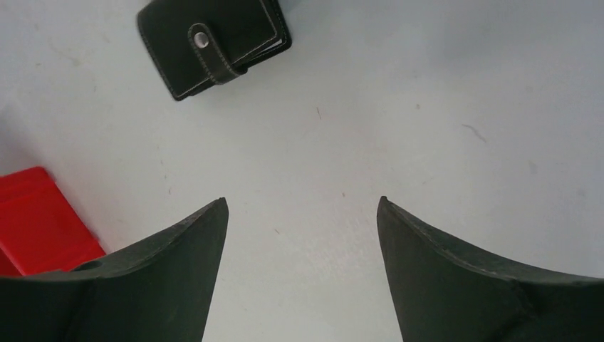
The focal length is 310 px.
Does the black card holder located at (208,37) lie closer than 0.2 metres to the tips of the claw? Return a boolean.
True
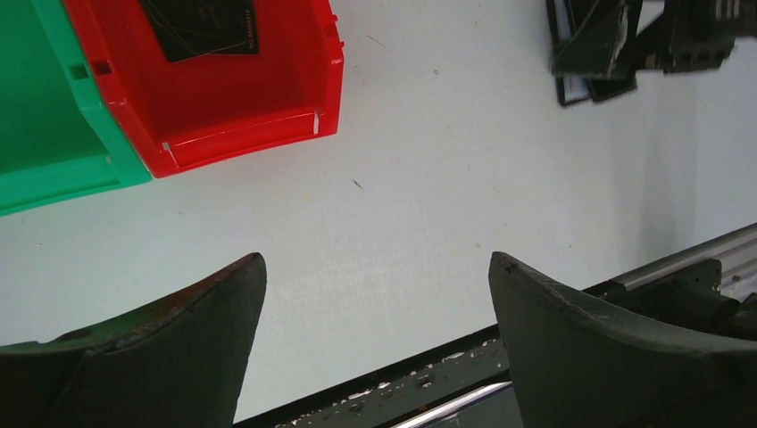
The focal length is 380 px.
Does the green tray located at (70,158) lie closer than 0.37 metres to the tips of the claw? Return a boolean.
True
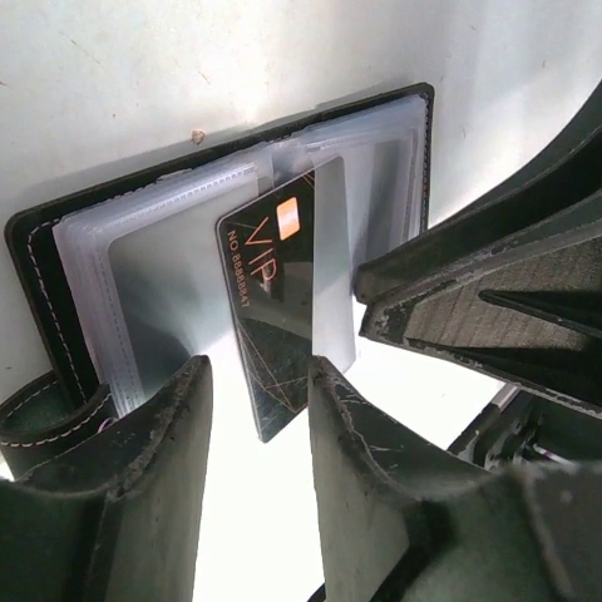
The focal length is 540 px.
Does the black VIP credit card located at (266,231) lie closer than 0.07 metres to the tips of the claw? Return a boolean.
True
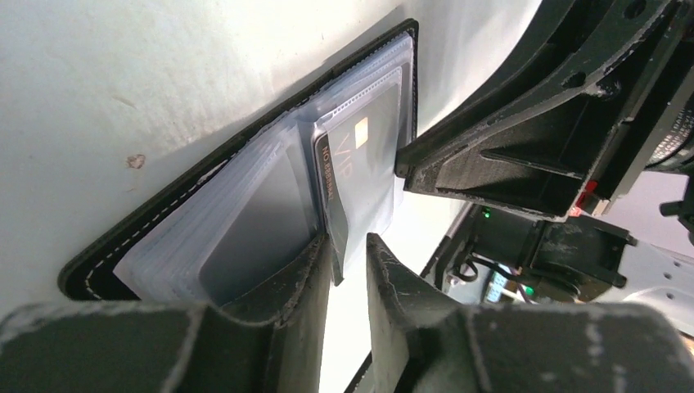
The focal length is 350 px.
Does the black card holder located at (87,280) lie closer than 0.04 metres to the tips of the claw? Return a boolean.
False
